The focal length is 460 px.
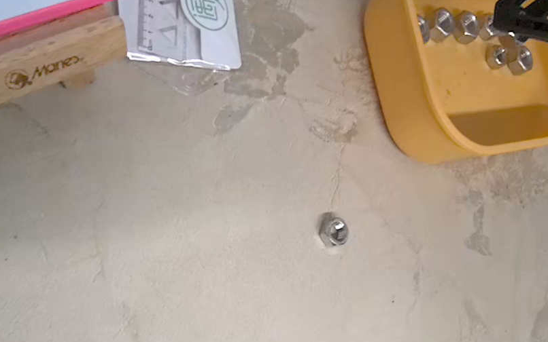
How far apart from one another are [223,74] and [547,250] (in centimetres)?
34.4

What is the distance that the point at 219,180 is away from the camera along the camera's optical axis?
11.85 inches

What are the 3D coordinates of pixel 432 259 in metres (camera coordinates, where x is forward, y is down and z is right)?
(0.363, 0.069, 0.129)

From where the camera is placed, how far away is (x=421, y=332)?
1.114 feet

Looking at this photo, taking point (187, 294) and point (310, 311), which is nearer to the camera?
point (187, 294)

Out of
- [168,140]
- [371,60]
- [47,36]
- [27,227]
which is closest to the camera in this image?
[47,36]

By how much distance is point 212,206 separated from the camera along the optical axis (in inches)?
11.60

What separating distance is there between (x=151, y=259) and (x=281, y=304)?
8.9cm

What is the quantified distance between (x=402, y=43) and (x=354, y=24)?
0.06 meters

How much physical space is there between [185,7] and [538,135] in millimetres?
354

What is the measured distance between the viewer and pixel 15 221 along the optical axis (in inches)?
9.70

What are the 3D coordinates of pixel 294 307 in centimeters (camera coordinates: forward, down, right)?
(29.9, 8.7, 1.3)

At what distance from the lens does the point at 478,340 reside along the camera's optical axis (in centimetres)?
36.2

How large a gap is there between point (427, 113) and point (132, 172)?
0.20 meters

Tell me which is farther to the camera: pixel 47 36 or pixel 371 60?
pixel 371 60

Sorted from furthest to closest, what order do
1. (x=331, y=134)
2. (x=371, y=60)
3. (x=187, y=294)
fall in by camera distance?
1. (x=371, y=60)
2. (x=331, y=134)
3. (x=187, y=294)

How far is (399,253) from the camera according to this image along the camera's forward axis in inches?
13.80

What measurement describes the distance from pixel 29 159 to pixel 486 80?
1.260 ft

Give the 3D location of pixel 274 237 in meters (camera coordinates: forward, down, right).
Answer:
(0.307, 0.044, 0.000)

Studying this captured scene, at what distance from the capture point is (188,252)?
280 millimetres

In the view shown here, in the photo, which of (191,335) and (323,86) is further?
(323,86)

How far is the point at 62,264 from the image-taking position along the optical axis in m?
0.25

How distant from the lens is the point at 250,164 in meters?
0.31
